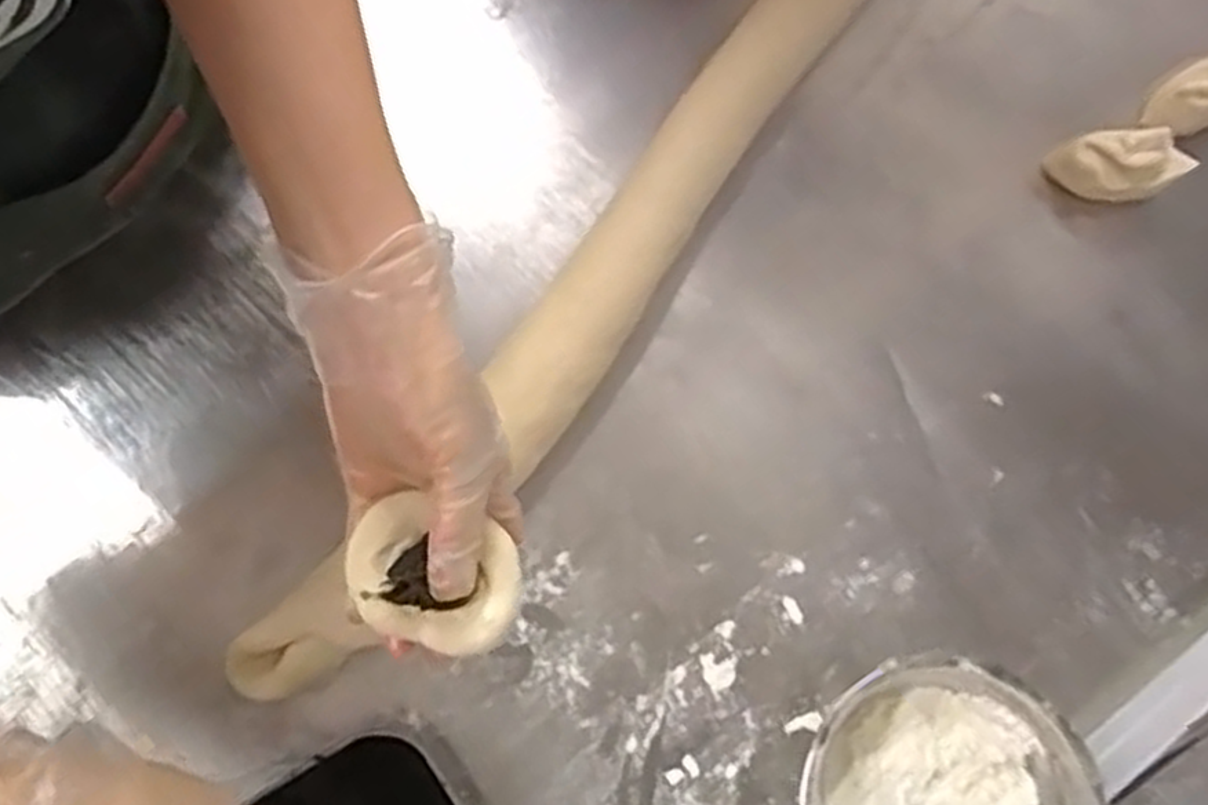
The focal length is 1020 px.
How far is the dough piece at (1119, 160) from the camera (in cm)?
62.5
